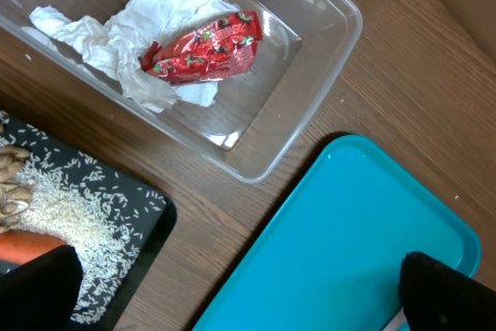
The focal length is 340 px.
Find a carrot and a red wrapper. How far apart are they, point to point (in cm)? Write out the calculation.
Carrot: pixel (16, 247), depth ≈ 32.0 cm
Red wrapper: pixel (211, 55), depth ≈ 30.8 cm
Offset across the image ≈ 26.1 cm
Depth offset = 32.0 - 30.8 = 1.2 cm
Distance = √(offset across the image² + depth offset²) = √(26.1² + 1.2²) = 26.1 cm
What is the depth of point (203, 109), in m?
0.370
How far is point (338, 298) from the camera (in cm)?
44.0
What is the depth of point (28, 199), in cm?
32.8
